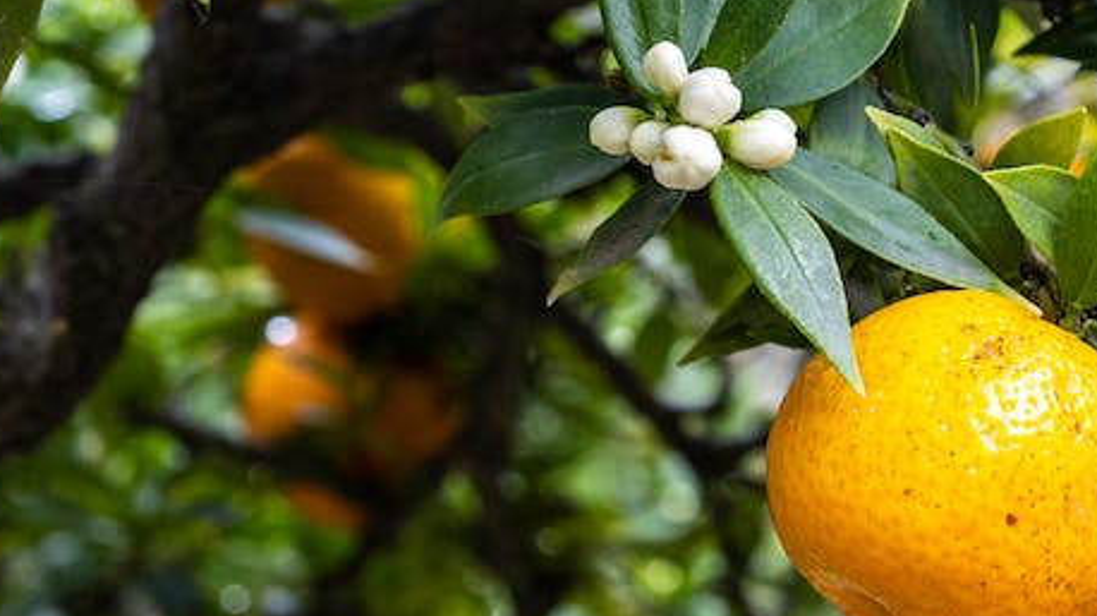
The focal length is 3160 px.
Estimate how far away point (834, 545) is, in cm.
52.2
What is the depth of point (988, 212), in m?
0.545
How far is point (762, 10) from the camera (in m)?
0.534
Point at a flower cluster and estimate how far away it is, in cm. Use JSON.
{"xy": [693, 125], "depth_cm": 52.6}
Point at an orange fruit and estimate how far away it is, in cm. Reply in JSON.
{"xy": [971, 487], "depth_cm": 51.0}
